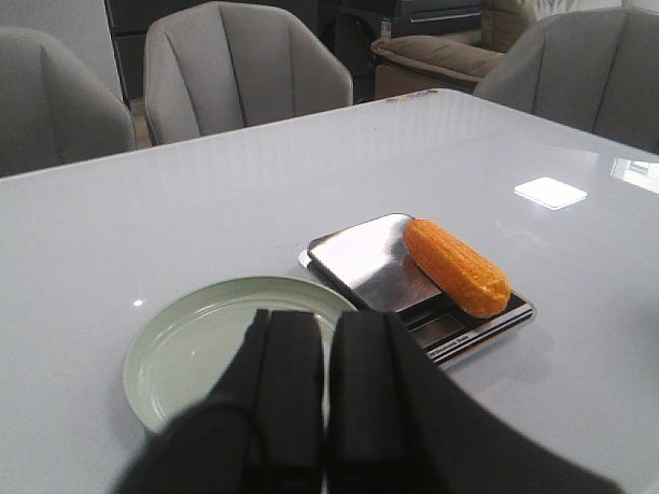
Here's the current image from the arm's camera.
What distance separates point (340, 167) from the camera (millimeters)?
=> It's 803 mm away.
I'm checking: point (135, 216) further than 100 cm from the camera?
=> No.
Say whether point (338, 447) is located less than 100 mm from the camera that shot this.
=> Yes.
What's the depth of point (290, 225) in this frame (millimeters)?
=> I'd estimate 654 mm.
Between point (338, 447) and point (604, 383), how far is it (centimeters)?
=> I get 43.2 cm.
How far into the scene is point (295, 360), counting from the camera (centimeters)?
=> 9.5 cm or so.
